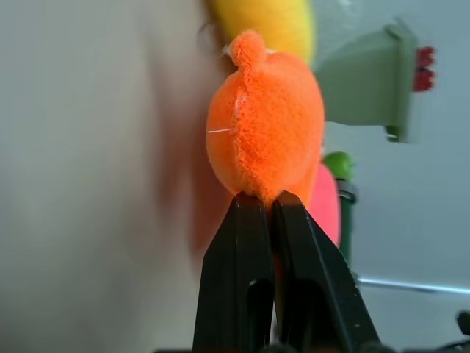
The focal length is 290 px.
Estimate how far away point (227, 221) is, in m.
0.080
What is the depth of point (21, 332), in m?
0.072
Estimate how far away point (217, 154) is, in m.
0.093
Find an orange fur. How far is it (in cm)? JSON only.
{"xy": [264, 139], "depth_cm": 8.7}
